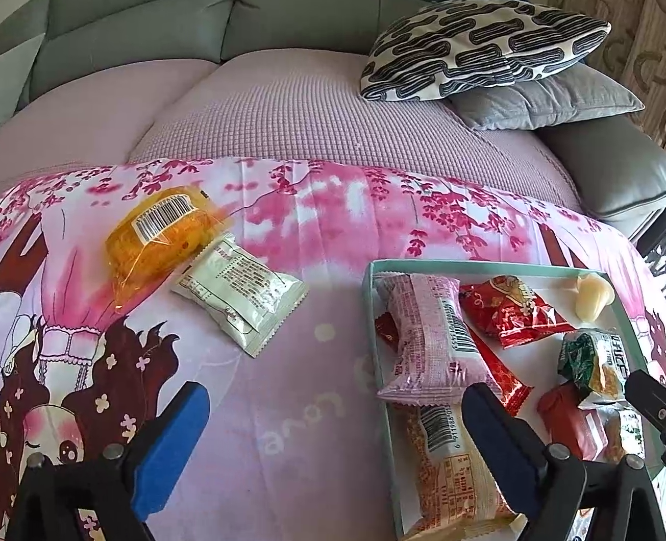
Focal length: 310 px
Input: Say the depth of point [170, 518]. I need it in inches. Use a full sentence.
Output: The z-distance from the camera to point [170, 518] is 4.7 inches.
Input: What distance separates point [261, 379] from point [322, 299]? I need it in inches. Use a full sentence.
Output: As the crow flies, point [261, 379] to point [322, 299] is 2.8 inches.
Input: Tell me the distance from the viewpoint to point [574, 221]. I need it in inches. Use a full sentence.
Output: The camera sees point [574, 221] at a depth of 13.3 inches.
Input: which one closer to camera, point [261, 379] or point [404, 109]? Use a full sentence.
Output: Of point [261, 379] and point [404, 109], nearest the camera position is point [261, 379].
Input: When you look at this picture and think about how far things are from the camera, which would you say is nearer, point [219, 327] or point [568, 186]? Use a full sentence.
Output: Of point [219, 327] and point [568, 186], nearest the camera position is point [219, 327].
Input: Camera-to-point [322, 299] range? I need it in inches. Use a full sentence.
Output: From where the picture was taken, point [322, 299] is about 8.7 inches away.
